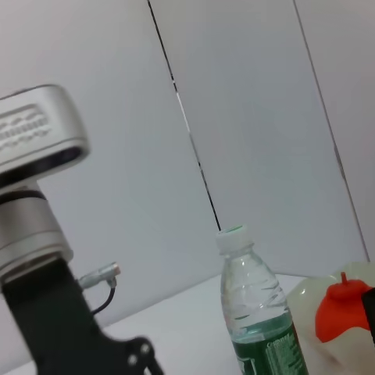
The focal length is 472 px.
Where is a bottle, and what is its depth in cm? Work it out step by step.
Location: (262, 329)
Endpoints: (223, 314), (285, 296)
Size in pixels = sqrt((285 - 223)^2 + (314 - 296)^2) = 65 px
Actual size: about 5.8 cm
Distance = focal length * actual size / size in pixels = 472 * 5.8 / 65 = 42.1 cm
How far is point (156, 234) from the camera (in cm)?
96.1
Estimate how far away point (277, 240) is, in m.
0.860
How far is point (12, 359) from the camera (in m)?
0.829
